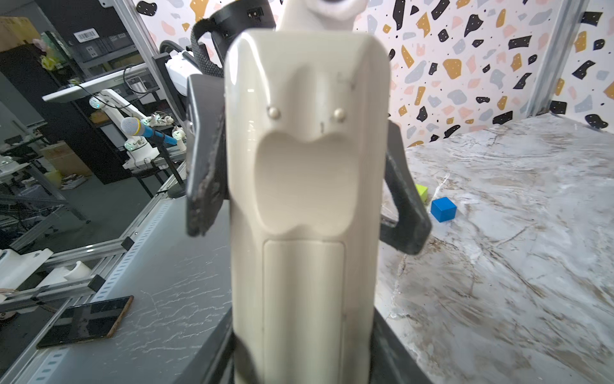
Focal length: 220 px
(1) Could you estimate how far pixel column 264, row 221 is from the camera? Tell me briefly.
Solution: Pixel column 264, row 221 sits about 7 cm away.
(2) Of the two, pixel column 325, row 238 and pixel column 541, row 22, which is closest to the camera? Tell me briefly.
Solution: Pixel column 325, row 238 is closest.
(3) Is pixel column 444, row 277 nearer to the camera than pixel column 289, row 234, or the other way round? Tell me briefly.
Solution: Pretty sure it's pixel column 289, row 234.
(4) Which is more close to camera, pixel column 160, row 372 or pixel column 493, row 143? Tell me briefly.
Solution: Pixel column 160, row 372 sits closer.
